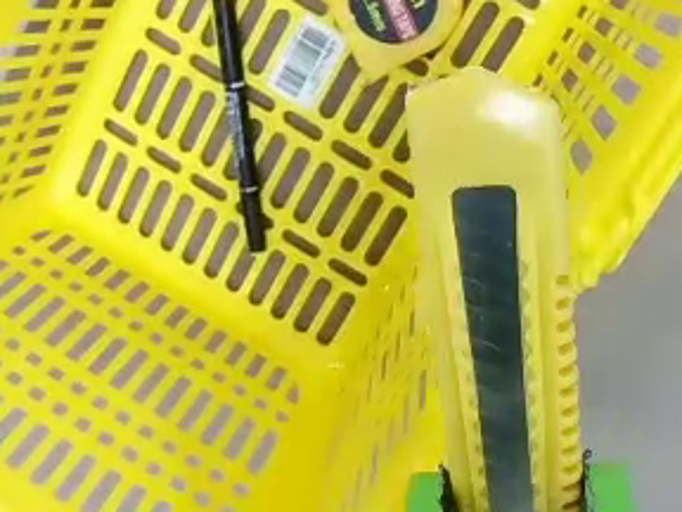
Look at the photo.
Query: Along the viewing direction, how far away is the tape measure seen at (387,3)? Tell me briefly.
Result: 0.366 metres, roughly.
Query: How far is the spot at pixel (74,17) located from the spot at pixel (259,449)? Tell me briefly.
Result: approx 0.216 metres
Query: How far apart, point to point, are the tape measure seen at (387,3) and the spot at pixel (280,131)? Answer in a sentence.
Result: I get 0.088 metres.
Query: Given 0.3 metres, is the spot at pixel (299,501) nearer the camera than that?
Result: no
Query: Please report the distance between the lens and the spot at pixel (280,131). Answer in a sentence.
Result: Its depth is about 0.420 metres.
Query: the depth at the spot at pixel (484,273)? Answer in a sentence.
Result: The camera is 0.116 metres from the spot at pixel (484,273).
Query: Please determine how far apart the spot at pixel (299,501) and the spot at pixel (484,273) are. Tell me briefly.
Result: About 0.277 metres, straight-line.
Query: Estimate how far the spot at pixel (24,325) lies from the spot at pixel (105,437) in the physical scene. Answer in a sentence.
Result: I get 0.070 metres.
